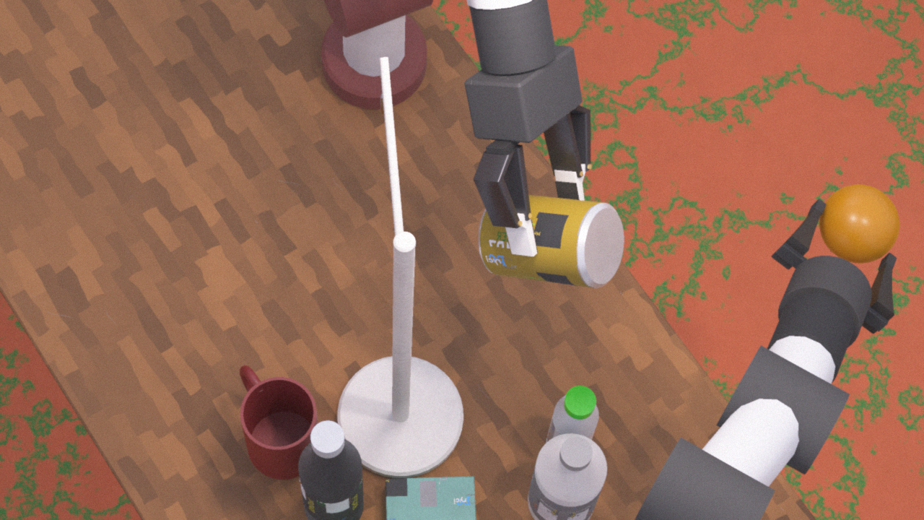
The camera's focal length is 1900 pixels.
In terms of distance to the camera, which is greater: the surface at (870, 268) or the surface at (86, 267)?
the surface at (870, 268)
what depth is the surface at (395, 391) at
No need to be exact. Write numbers in words.
one hundred eighty-six centimetres
Is the mug at pixel (276, 422) further back in the scene than the can at pixel (561, 242)?
yes
Distance, the can at pixel (561, 242) to the mug at pixel (276, 422)? No need to be exact. Write numbers in words.
forty-six centimetres
what is distance between the surface at (526, 370) and the bottle at pixel (567, 479)
No need to be exact. Write numbers in words.
twenty-one centimetres
Depth to the bottle at pixel (567, 479), please. No need to be exact. Write numbers in words.
one hundred seventy-nine centimetres
